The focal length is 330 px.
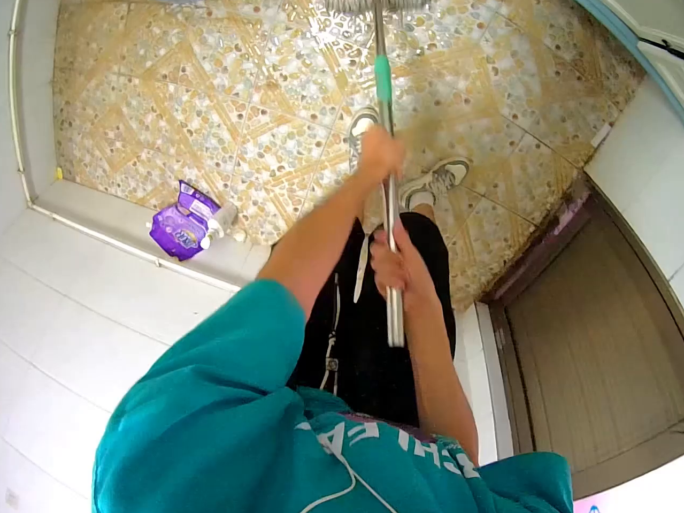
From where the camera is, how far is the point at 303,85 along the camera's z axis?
0.927 m

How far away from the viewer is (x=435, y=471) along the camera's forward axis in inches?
9.00

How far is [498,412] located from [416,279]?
91.4 cm

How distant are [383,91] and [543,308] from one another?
103.7 cm

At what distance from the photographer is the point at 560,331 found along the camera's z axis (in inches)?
38.55

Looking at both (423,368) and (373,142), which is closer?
(423,368)

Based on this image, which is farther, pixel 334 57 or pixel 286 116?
pixel 286 116

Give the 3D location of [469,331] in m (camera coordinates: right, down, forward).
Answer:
(0.551, 0.323, 1.317)

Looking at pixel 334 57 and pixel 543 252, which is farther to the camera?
pixel 543 252

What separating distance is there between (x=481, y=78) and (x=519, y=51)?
16.3 centimetres

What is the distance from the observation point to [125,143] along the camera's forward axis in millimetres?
1044

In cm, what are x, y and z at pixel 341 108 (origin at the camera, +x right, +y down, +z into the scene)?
(-0.6, -46.7, 96.2)

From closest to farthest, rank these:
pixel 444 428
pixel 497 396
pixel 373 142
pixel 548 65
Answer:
pixel 444 428 < pixel 373 142 < pixel 548 65 < pixel 497 396

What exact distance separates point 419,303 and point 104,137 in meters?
1.365

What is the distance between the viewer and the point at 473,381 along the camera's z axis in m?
1.180

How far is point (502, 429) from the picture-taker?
967 millimetres

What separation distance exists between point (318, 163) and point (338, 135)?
0.126m

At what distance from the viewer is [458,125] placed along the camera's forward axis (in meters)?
0.953

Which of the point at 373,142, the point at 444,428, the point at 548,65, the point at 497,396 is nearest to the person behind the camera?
the point at 444,428

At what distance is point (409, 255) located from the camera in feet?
1.506

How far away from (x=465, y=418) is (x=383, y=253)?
26.5 centimetres

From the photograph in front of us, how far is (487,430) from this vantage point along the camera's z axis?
975 millimetres

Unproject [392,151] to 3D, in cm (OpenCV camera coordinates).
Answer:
(7.6, -16.3, 48.3)
